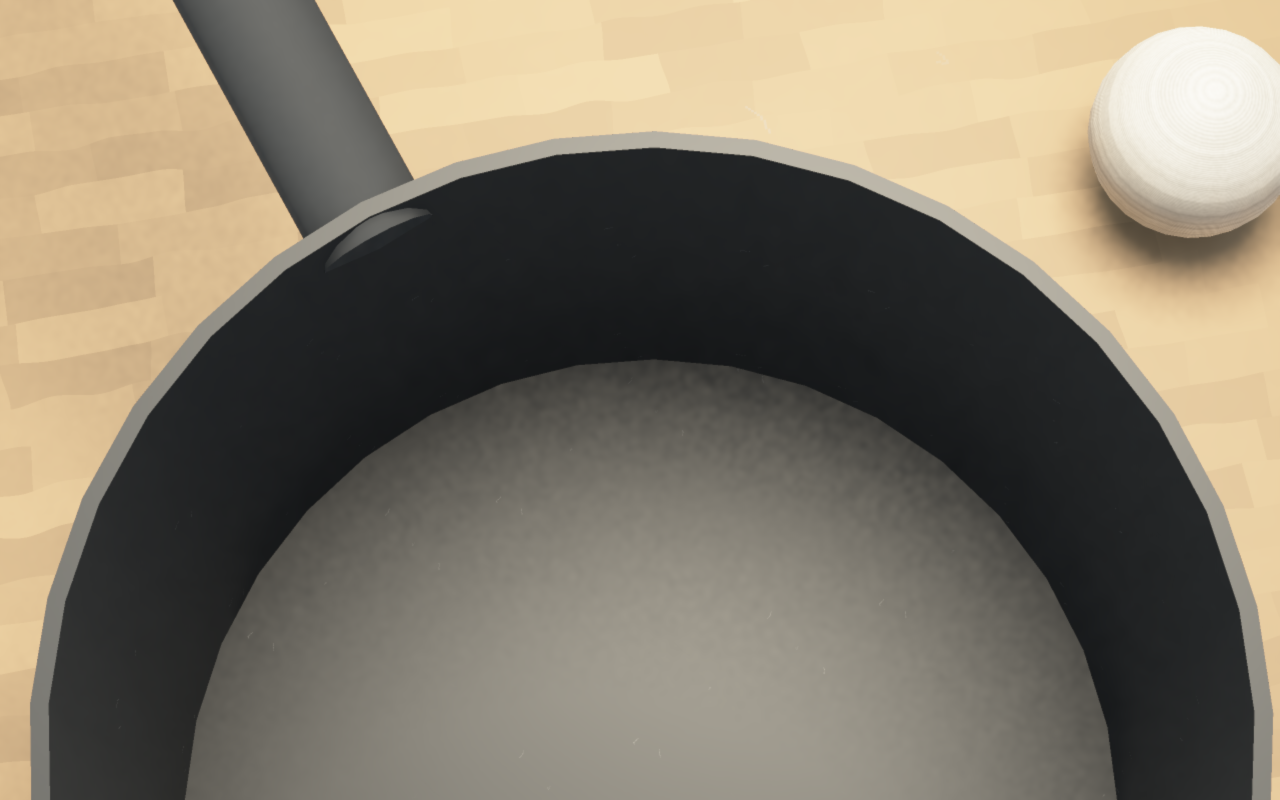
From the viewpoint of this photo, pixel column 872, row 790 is 53 cm away.
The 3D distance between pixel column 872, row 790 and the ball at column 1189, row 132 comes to 15 cm.
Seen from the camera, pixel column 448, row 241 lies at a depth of 47 cm.
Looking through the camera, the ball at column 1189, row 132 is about 53 cm away.
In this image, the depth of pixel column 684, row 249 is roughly 49 cm.
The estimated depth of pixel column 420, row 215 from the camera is 45 cm.
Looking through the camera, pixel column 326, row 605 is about 54 cm away.
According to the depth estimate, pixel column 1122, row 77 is 54 cm from the camera.
